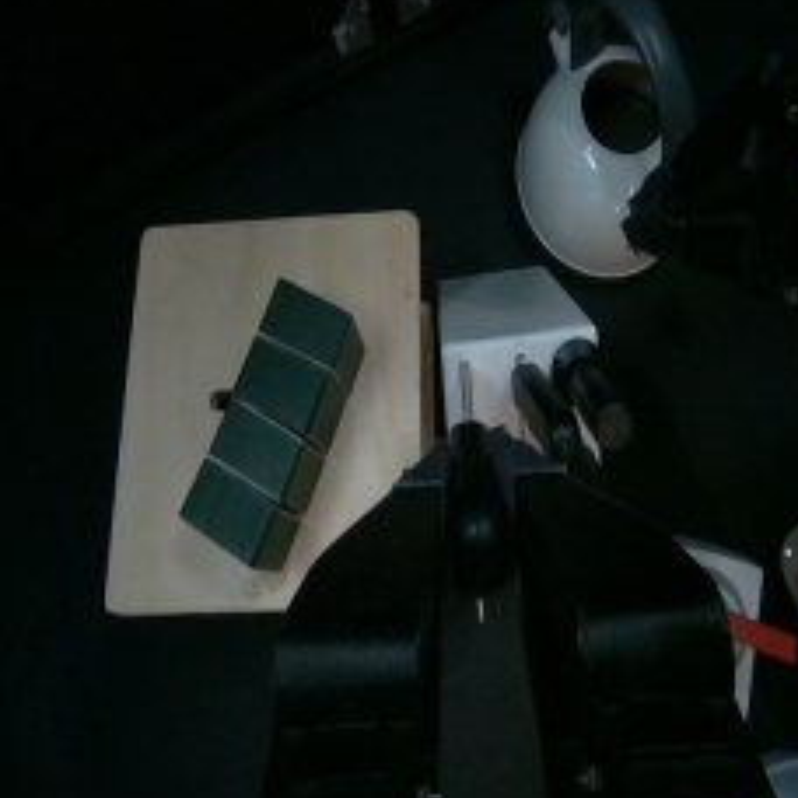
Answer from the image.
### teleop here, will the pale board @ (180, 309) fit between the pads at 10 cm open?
Nope.

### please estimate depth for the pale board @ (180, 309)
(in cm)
27.4

